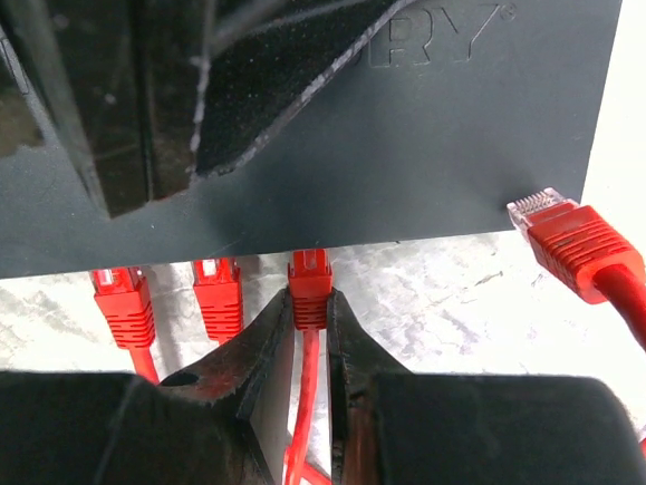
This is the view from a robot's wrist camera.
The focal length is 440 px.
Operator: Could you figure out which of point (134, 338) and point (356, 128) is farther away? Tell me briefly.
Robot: That would be point (134, 338).
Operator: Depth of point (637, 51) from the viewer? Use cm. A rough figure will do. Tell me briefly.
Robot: It's about 13 cm away.
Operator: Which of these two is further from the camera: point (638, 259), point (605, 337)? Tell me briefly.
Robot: Point (605, 337) lies farther out.
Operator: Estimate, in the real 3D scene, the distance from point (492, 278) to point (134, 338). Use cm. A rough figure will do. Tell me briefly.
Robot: They're about 12 cm apart.
